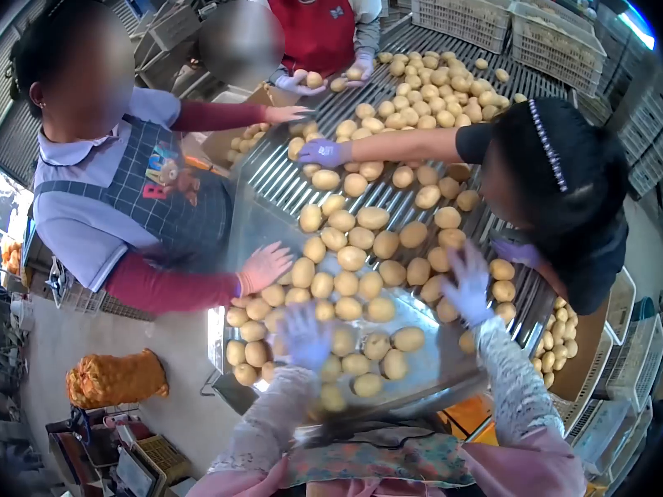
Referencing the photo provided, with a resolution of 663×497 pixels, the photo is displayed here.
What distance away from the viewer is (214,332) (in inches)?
23.40

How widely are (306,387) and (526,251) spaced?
573mm

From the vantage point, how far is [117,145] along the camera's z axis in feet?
1.041

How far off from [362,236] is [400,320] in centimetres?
22.5

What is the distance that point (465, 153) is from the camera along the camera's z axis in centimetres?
46.3

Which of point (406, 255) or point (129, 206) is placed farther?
point (406, 255)

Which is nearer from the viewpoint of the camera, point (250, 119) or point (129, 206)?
point (129, 206)

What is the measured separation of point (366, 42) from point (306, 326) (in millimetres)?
906

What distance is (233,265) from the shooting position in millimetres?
692

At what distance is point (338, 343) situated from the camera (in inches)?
21.36

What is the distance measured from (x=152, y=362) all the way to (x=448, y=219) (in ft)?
5.789

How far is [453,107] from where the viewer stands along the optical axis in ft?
2.213

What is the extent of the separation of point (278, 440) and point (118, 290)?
0.387 metres

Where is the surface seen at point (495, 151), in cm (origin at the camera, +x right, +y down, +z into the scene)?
(19.8, -11.4, 24.4)

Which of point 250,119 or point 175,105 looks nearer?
point 175,105

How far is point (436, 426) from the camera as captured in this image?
437 millimetres

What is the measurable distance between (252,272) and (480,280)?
1.652 feet

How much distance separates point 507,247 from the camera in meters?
0.511

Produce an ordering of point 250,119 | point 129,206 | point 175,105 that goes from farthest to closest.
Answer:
1. point 250,119
2. point 175,105
3. point 129,206

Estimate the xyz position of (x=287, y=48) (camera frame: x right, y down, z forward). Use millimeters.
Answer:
(-135, -646, 628)

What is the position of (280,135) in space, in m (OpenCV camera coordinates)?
(-0.169, -0.383, 0.791)

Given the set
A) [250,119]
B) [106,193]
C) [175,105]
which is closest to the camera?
[106,193]

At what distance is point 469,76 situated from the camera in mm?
674
